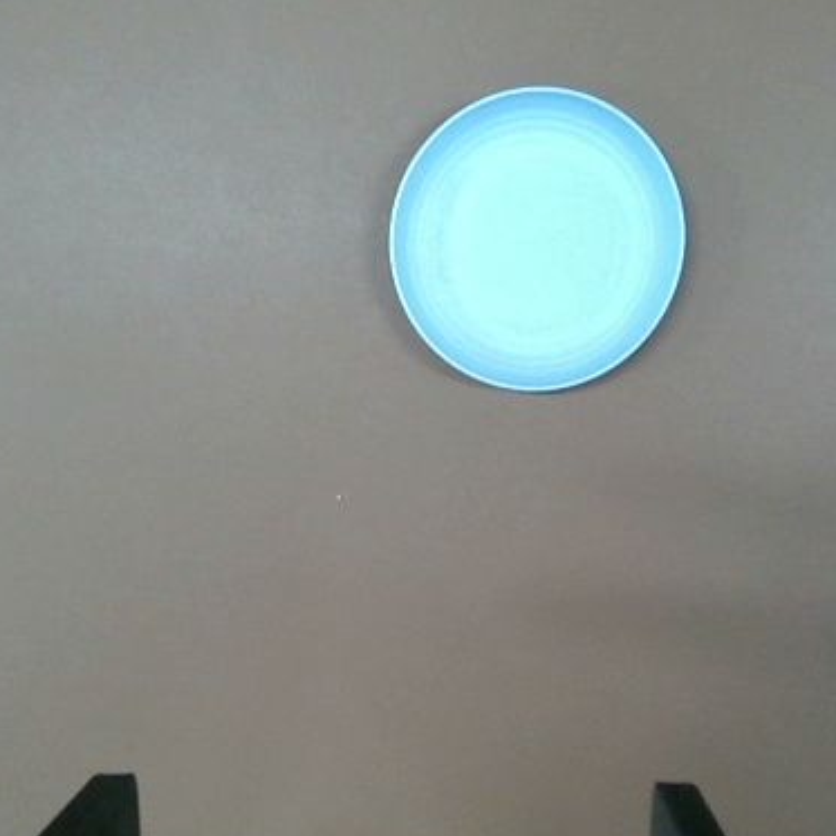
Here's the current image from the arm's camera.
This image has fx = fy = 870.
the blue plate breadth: 199 millimeters
